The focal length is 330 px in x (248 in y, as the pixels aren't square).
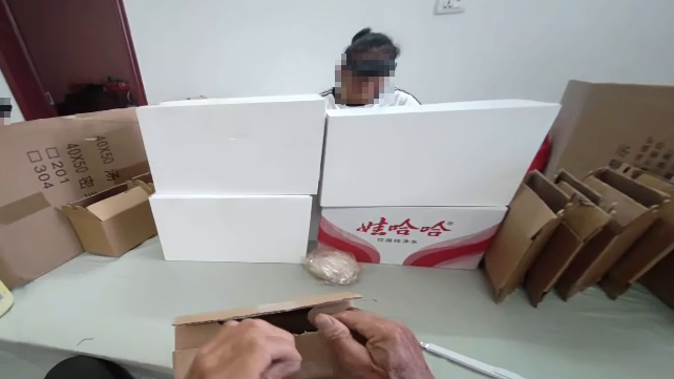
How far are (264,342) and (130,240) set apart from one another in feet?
2.370

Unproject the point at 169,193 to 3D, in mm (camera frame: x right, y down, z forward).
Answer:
(-348, 0, 650)

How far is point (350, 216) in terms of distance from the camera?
2.428ft

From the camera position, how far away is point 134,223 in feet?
2.458

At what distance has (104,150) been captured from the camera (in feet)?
2.563

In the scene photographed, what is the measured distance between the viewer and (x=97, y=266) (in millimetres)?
653

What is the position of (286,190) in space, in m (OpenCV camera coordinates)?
(-0.103, 0.001, 0.686)

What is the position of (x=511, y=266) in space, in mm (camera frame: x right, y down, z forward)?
(283, 181, 654)

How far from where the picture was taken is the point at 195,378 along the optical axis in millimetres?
186

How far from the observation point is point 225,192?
67.0 centimetres

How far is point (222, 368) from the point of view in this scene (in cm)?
18.7

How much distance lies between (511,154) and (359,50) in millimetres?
881

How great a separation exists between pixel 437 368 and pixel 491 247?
0.357 m

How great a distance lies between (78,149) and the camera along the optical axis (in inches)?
27.62

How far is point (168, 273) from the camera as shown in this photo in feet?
2.164

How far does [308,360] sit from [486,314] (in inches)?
18.69

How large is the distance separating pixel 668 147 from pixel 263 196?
0.735m
